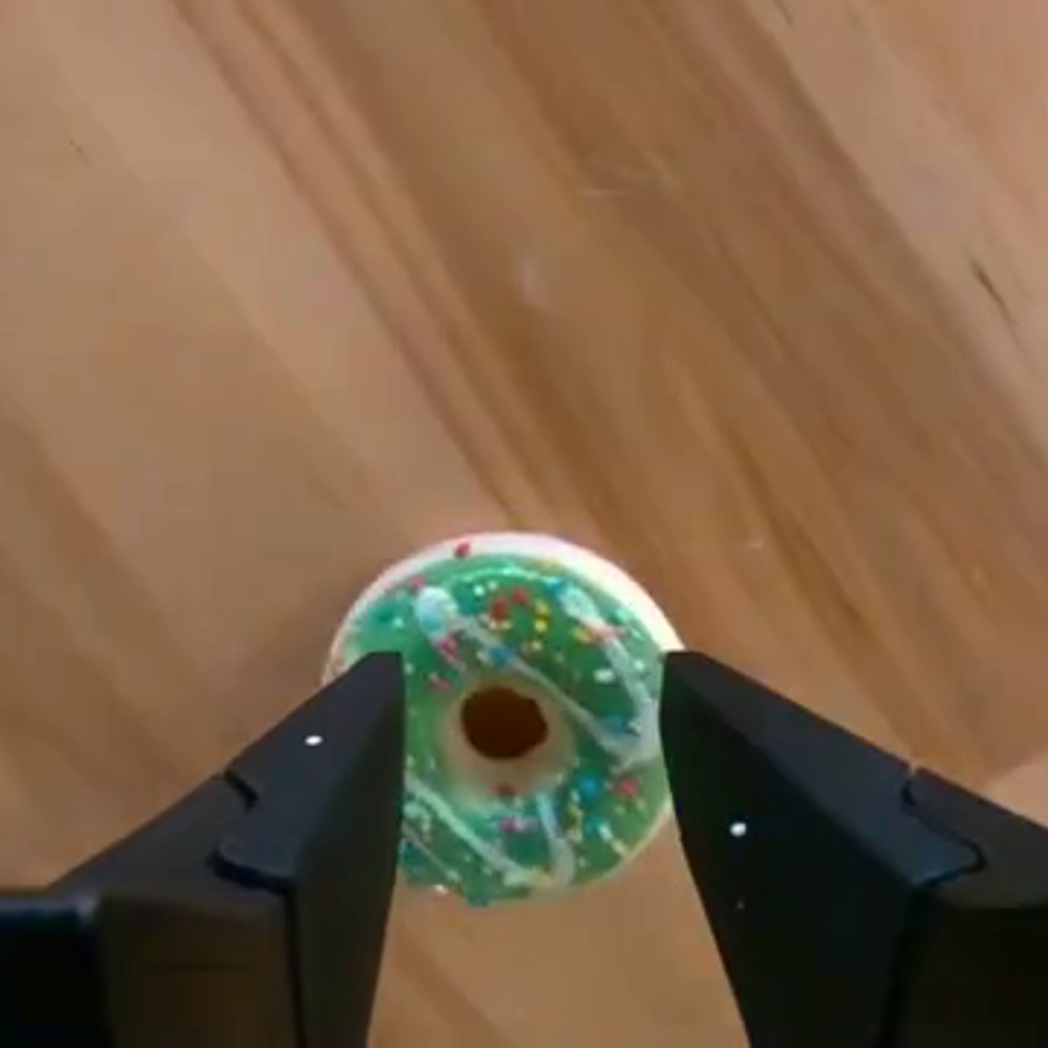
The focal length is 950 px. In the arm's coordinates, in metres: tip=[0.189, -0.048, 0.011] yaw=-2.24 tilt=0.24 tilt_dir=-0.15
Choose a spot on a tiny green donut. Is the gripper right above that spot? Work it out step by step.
Tiny green donut: at (531, 636)
Going straight down, the gripper lands at: (549, 670)
Gap right in the picture ≈ -0.002 m
Gap up in the picture ≈ 0.005 m
Picture right, in the arm's axes = (cos(yaw), sin(yaw)) = (cos(-2.24), sin(-2.24)) = (-0.620, -0.784)
Picture up, in the arm's axes = (-sin(yaw), cos(yaw)) = (0.784, -0.620)
Move = gap right × picture right + gap up × picture up = -0.002 × (-0.620, -0.784) + 0.005 × (0.784, -0.620) = (0.005, -0.002) m
New position = tip + move = (0.189, -0.048) + (0.005, -0.002) = (0.194, -0.050) m
Distance to move = √(0.005² + (-0.002)²) = 0.005 m
Lined up (within 0.02 m)? 0.005 < 0.02, so yes
